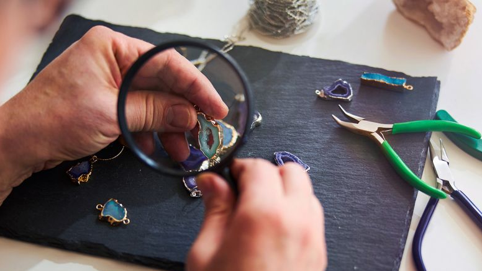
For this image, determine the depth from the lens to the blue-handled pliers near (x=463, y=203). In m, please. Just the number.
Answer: 0.481
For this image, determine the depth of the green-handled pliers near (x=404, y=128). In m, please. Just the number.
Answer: 0.507
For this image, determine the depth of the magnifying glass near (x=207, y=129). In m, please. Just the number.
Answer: 0.495
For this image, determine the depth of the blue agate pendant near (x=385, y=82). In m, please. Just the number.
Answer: 0.538
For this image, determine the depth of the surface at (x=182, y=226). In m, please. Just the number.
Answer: 0.467
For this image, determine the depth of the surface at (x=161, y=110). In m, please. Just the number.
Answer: 0.488
